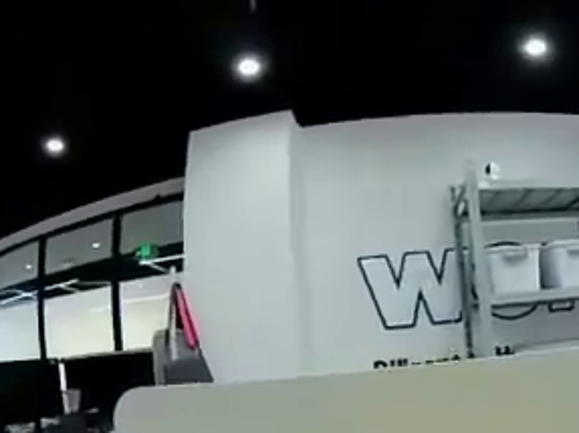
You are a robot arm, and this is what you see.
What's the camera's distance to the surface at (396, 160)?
approximately 2.71 meters

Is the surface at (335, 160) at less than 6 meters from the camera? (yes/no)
yes

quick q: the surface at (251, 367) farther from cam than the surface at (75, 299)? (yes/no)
no

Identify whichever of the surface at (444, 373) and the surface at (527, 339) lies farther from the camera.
the surface at (527, 339)

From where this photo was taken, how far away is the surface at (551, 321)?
approximately 2.13 meters

